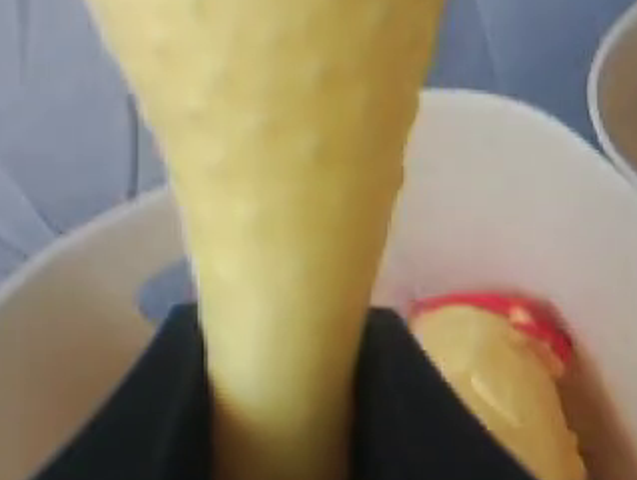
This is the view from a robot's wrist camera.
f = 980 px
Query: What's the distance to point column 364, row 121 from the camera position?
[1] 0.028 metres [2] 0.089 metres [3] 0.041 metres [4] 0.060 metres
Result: 2
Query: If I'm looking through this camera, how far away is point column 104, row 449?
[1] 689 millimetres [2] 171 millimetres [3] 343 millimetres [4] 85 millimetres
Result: 4
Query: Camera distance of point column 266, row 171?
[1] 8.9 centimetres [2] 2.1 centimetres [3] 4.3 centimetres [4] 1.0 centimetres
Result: 1
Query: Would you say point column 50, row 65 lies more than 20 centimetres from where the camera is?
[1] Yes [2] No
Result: 1
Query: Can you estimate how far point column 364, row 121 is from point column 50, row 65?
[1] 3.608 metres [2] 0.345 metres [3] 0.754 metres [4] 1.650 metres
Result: 2
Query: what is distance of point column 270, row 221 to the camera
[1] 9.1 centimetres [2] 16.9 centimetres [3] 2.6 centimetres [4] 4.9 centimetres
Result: 1
